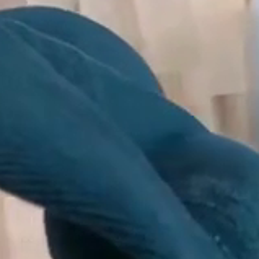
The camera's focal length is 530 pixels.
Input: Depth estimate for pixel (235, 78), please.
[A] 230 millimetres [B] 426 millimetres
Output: [B] 426 millimetres
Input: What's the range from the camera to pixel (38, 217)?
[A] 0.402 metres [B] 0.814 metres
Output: [A] 0.402 metres
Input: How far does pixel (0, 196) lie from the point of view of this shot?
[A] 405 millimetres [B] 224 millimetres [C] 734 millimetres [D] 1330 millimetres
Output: [A] 405 millimetres
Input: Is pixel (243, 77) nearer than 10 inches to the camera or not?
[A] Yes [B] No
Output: [B] No
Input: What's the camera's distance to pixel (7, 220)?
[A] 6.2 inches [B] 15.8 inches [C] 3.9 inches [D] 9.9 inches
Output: [B] 15.8 inches
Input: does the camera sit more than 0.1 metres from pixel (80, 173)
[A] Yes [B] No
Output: [B] No
